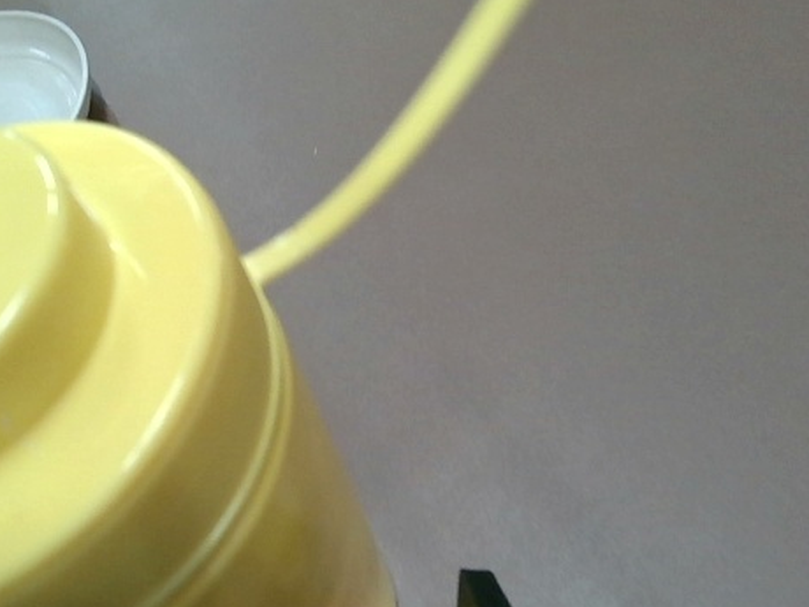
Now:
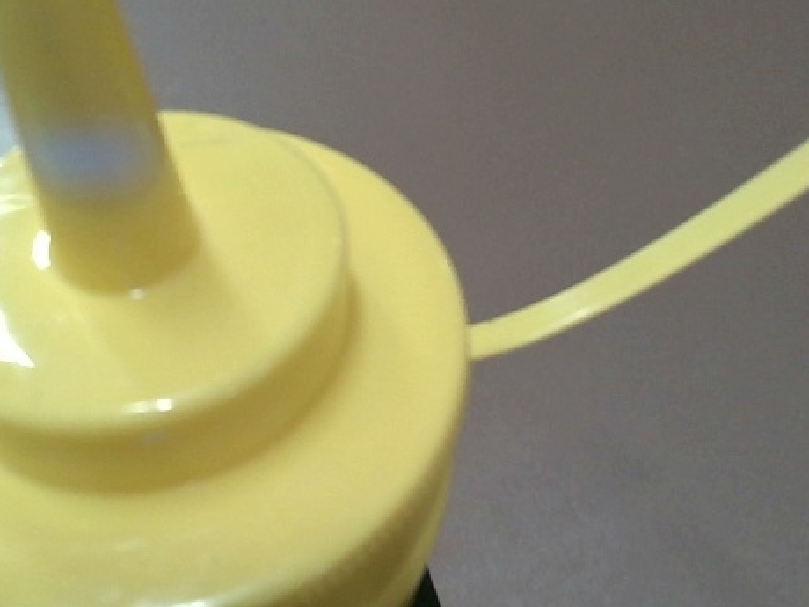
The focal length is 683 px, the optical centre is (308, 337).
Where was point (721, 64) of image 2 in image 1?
[710, 7]
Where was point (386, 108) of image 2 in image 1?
[386, 54]
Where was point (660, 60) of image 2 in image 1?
[651, 5]
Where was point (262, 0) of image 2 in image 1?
out of view
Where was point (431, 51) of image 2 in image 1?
[431, 1]
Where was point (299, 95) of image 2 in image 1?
[303, 44]
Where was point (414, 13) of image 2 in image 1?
out of view
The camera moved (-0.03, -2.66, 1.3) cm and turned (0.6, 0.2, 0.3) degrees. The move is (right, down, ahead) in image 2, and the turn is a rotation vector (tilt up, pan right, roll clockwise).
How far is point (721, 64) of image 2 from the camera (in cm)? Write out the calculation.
Match in image 1: (710, 7)
Lens distortion: small
With the camera's turn undone = (710, 7) rotated by (-0.6, -0.2, -0.3) degrees = (703, 14)
Shift in y = 14 − 64 = -50 px
Pixels from centre = 14 − 337 = -323 px
Depth = (focal length × move down − pixels from centre × move ahead) / shift = (683 × (-2.66) − (-323) × 1.3) / (-50) = (-1816.78 − (-419.9)) / (-50) = -1396.88 / (-50) = 27.9 cm
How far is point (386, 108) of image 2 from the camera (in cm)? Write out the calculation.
Match in image 1: (386, 54)
Lens distortion: small
With the camera's turn undone = (386, 54) rotated by (-0.6, -0.2, -0.3) degrees = (382, 62)
Shift in y = 62 − 108 = -46 px
Pixels from centre = 62 − 337 = -275 px
Depth = (focal length × move down − pixels from centre × move ahead) / shift = (683 × (-2.66) − (-275) × 1.3) / (-46) = (-1816.78 − (-357.5)) / (-46) = -1459.28 / (-46) = 31.7 cm
